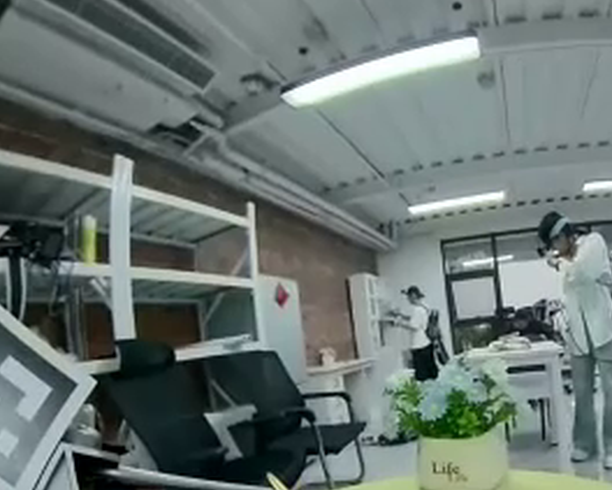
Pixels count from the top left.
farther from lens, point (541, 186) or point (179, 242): point (541, 186)
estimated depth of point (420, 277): 5.6 m
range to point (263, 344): 2.7 m
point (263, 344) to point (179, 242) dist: 1.1 m
